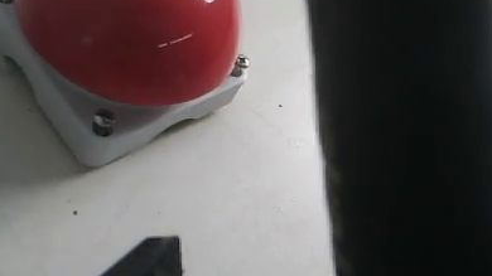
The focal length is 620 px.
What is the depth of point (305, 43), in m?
0.369
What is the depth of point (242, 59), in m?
0.290
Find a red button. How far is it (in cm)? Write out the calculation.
Position in the image: (126, 3)
Edge pixels: (17, 9), (237, 9)
Size in the image = 237 - 17 = 220 px
Physical size ≈ 8.3 cm
Distance = focal length · physical size / size in the image = 620 · 8.3 / 220 = 23.4 cm
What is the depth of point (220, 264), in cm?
27.0
